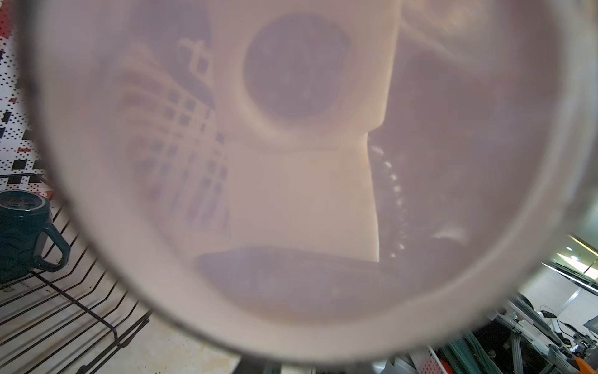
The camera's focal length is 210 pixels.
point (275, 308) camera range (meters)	0.188
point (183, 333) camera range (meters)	0.411
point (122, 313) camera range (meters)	0.384
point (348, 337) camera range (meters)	0.167
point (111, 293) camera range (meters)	0.400
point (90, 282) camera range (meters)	0.395
